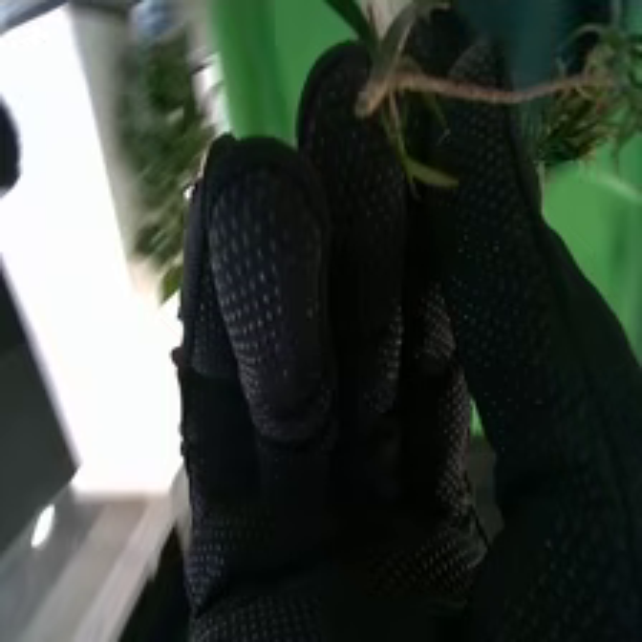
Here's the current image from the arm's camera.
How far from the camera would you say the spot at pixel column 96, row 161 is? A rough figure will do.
2.2 m.
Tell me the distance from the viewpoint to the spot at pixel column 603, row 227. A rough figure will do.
1.1 m.
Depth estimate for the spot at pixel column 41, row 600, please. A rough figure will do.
2.6 m.
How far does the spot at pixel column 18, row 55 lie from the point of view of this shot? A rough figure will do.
2.1 m.
